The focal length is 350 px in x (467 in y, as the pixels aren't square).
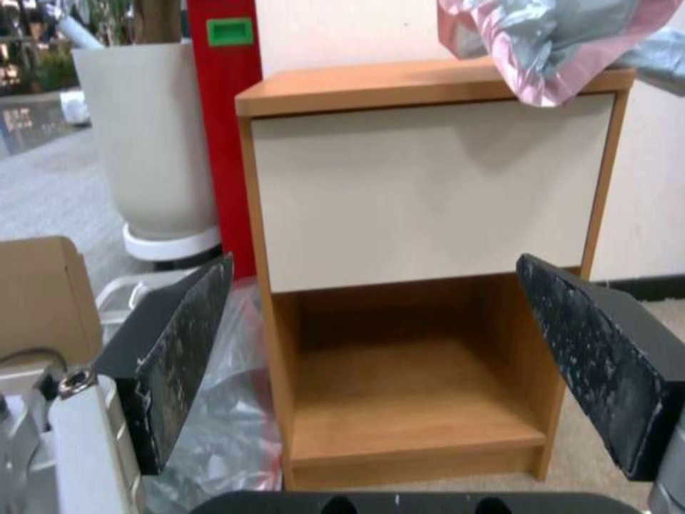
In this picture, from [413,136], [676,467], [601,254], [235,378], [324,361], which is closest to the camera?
[676,467]

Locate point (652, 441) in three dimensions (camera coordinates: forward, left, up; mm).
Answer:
(73, -66, -30)

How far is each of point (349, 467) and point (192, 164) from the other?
697 millimetres

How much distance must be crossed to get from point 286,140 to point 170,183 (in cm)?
67.2

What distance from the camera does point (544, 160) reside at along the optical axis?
36.1cm

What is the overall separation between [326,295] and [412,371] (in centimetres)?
22.1

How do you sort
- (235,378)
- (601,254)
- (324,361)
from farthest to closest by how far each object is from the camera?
(601,254), (324,361), (235,378)

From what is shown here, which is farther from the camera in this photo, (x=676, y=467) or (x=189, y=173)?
(x=189, y=173)

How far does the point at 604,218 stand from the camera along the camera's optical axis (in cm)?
76.7

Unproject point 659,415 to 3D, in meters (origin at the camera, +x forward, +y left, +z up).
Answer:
(0.070, -0.066, -0.024)

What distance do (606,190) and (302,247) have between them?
0.333 meters

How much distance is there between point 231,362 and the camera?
1.530 ft

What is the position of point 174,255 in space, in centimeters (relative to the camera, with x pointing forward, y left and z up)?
(94.5, 45.9, 0.2)

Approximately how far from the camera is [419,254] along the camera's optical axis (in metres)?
0.393

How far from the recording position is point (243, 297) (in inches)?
21.68

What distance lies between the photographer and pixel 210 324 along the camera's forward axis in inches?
4.29

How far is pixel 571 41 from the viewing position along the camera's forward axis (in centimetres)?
29.8

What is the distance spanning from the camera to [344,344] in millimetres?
655

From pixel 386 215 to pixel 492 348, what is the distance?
0.374 m

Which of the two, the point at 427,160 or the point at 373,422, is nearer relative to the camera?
the point at 427,160

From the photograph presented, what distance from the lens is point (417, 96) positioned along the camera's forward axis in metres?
0.320

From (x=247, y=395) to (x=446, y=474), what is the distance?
0.306 metres

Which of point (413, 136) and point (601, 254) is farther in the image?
point (601, 254)
